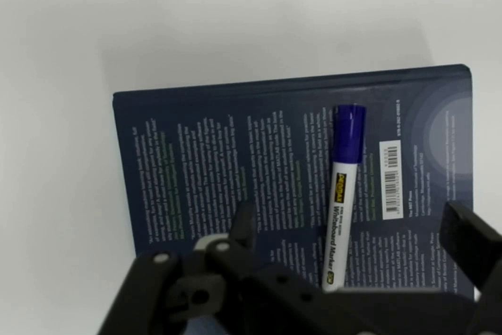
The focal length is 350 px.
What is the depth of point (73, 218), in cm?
27.6
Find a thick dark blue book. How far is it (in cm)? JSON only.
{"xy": [225, 143], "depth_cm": 22.8}
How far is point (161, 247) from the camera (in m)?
0.236
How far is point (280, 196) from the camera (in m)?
0.235
